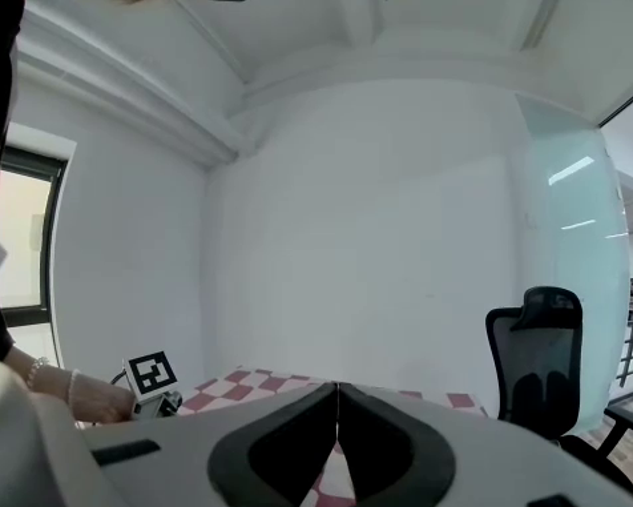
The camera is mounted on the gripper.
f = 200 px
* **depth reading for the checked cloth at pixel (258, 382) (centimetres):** 53.1
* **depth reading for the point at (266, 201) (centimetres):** 139.4
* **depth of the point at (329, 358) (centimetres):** 111.5
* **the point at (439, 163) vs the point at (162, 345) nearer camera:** point at (439, 163)
